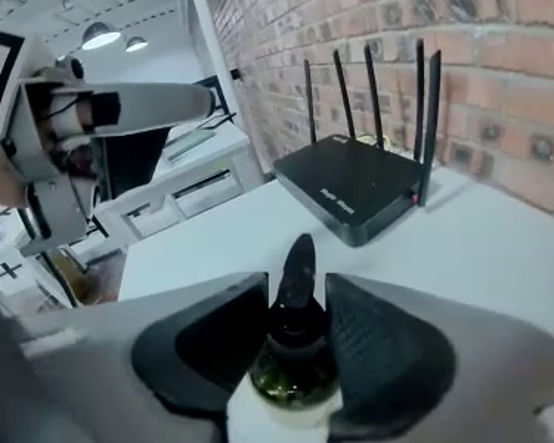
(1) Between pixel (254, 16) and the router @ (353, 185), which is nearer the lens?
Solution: router @ (353, 185)
